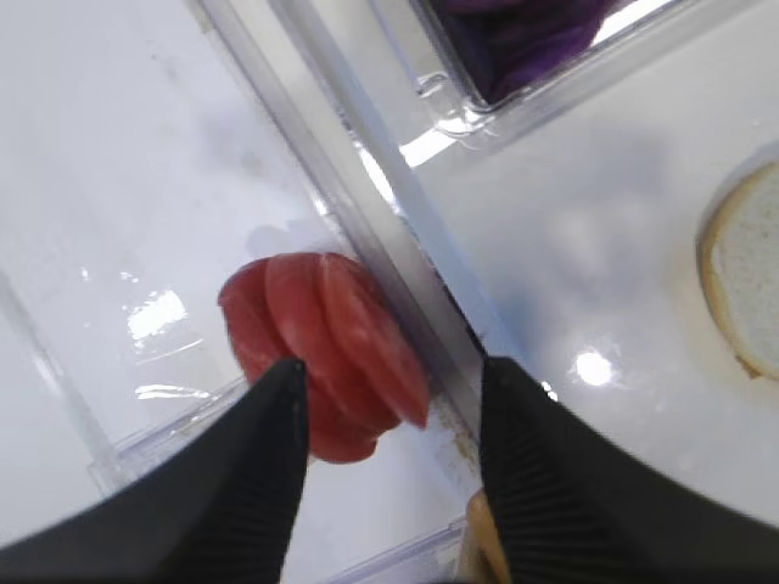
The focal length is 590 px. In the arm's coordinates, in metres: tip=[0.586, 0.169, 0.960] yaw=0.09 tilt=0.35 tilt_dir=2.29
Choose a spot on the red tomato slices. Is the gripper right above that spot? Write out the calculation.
Red tomato slices: at (323, 346)
Going straight down, the gripper lands at: (456, 304)
Gap right in the picture: about -0.041 m
Gap up in the picture: about -0.007 m
Picture right, in the arm's axes = (cos(yaw), sin(yaw)) = (cos(0.09), sin(0.09)) = (0.996, 0.090)
Picture up, in the arm's axes = (-sin(yaw), cos(yaw)) = (-0.090, 0.996)
Move = gap right * picture right + gap up * picture up = -0.041 * (0.996, 0.090) + (-0.007) * (-0.090, 0.996) = (-0.040, -0.011) m
Goal = tip + move = (0.586, 0.169) + (-0.040, -0.011) = (0.546, 0.158) m
Distance to move = sqrt((-0.040)^2 + (-0.011)^2) = 0.041 m
Lined up (within 0.02 m)? 0.041 >= 0.02, so no
